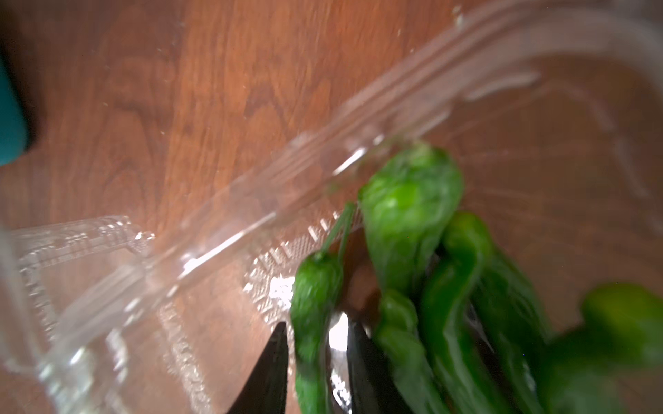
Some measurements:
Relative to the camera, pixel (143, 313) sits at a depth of 4.9 inches.
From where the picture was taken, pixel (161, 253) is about 4.5 inches away.
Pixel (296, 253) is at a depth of 4.0 inches.
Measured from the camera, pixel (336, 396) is 4.1 inches away.
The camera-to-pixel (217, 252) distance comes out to 4.3 inches.
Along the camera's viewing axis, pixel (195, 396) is 5.0 inches out.
